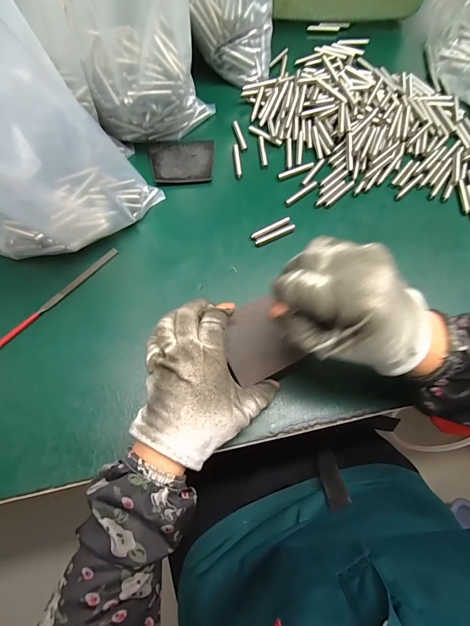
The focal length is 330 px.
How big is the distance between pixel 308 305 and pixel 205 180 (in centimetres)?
26.1

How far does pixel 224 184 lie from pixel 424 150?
0.256 metres

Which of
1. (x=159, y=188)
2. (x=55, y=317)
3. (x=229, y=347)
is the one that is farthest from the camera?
(x=159, y=188)

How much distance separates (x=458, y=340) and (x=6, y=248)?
406 mm

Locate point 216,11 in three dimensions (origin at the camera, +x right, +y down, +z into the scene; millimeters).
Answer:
(-22, -353, 384)

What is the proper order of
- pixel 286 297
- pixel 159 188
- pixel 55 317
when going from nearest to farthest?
pixel 286 297
pixel 55 317
pixel 159 188

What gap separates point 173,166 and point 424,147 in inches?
12.43

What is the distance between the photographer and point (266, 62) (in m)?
0.443

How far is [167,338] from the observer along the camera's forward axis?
27.6cm

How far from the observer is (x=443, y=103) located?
1.447 feet

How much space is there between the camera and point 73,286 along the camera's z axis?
0.336 metres

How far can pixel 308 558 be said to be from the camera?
0.268 meters

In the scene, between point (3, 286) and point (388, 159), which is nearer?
point (3, 286)

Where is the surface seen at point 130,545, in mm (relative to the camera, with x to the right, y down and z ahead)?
(-67, 149, 210)

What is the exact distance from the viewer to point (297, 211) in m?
0.377

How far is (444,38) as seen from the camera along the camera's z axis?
50.4 cm

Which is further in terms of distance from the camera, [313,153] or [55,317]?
[313,153]

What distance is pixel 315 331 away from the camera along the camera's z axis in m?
0.210

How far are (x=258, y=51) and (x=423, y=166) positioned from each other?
0.260 metres

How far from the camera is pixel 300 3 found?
484mm

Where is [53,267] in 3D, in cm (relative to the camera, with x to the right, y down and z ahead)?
(-19.6, -4.9, 35.2)

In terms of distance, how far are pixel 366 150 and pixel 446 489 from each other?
95.8 cm

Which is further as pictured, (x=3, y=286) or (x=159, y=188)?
(x=159, y=188)
